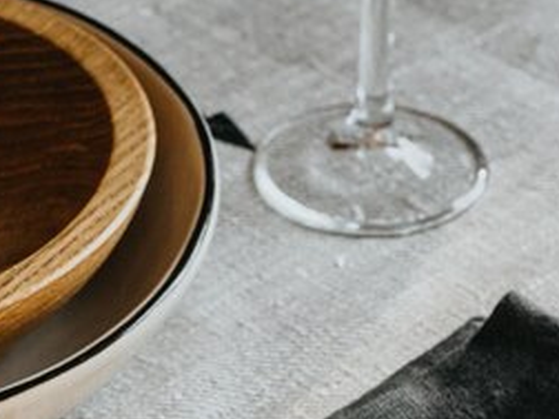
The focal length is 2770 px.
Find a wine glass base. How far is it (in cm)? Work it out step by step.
Pixel: (369, 174)
Opposite edges: (253, 171), (486, 176)
Span in pixels = √((486 − 253)² + (176 − 171)²) = 233 px
Real span ≈ 7.2 cm
Depth = focal length × real span / span in pixels = 2770 × 7.2 / 233 = 85.6 cm
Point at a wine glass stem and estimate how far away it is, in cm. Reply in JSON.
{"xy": [375, 47], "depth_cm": 84.1}
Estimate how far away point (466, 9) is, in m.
0.931
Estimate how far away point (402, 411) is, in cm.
72.1
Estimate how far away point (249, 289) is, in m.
0.809
